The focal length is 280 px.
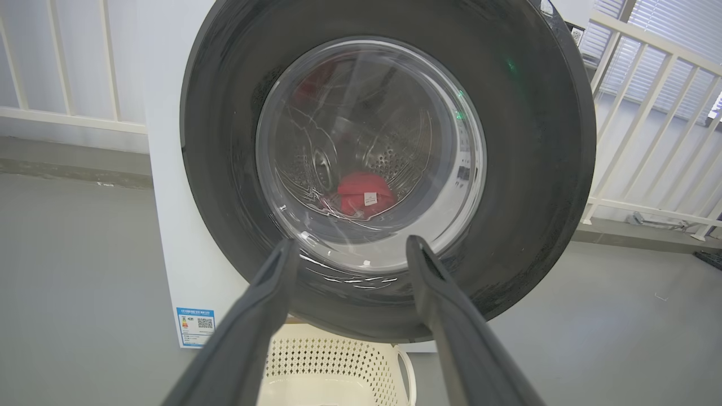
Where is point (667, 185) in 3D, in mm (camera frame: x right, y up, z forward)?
(1485, 58, 1249)

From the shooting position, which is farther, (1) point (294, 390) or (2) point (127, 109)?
(2) point (127, 109)

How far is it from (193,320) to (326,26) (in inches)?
20.28

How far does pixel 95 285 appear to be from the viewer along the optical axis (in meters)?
0.618

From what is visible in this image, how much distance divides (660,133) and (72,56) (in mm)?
2278

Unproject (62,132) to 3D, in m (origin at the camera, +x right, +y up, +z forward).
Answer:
(-1.120, 0.243, 0.973)

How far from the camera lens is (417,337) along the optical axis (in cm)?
34.1

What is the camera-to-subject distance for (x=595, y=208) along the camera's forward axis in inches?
49.48

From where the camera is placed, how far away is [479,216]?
320 mm

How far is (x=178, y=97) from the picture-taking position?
329 millimetres

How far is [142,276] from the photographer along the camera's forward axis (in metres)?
0.669

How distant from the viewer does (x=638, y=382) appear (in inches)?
24.97

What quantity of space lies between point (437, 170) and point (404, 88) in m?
0.139

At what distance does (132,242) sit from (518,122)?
38.49 inches

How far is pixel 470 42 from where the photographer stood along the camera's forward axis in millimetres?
251

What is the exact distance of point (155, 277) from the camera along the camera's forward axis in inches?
26.31

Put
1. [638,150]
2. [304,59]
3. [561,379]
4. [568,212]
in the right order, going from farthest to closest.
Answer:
[638,150] > [561,379] > [304,59] > [568,212]

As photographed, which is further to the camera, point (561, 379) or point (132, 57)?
point (132, 57)

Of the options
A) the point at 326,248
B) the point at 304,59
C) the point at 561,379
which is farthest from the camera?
the point at 561,379

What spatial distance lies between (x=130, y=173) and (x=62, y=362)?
69.0cm

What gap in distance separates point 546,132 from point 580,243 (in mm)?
1347

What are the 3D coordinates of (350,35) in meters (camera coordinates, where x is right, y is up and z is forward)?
(-0.011, 0.179, 0.302)

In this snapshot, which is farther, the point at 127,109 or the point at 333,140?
the point at 127,109
